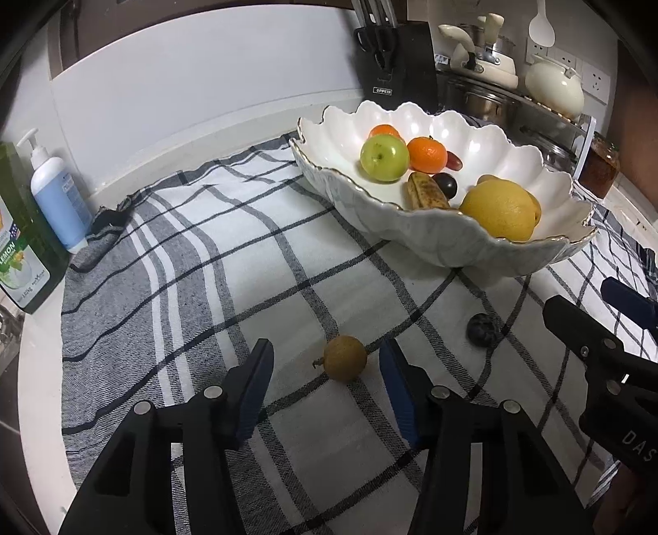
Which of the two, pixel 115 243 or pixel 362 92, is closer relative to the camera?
pixel 115 243

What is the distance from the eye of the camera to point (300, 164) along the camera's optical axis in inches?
6.66

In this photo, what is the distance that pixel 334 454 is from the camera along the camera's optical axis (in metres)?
0.100

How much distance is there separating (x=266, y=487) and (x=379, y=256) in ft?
0.533

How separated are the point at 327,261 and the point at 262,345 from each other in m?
0.089

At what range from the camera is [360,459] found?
0.097 meters

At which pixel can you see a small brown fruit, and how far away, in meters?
(344, 358), 0.115 meters

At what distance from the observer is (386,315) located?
0.490 feet

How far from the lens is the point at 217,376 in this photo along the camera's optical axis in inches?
4.97

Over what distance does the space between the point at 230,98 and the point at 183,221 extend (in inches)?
8.95

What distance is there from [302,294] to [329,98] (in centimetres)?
41.0

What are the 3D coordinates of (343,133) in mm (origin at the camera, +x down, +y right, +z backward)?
(-160, 19, -245)

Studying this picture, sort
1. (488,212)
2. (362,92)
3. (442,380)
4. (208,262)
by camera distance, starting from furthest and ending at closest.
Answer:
(362,92) → (208,262) → (488,212) → (442,380)

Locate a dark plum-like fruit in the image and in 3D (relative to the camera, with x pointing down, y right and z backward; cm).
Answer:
(481, 328), at (2.8, 9.0, -12.5)

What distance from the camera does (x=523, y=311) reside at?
14.2 centimetres

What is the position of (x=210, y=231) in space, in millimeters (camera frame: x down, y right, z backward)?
(-43, -104, -210)

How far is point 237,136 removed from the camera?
1.080ft

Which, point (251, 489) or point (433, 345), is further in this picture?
point (433, 345)

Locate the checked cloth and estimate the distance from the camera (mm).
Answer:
(255, 255), 186 mm

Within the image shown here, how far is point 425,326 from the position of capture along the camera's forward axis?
14.2 cm
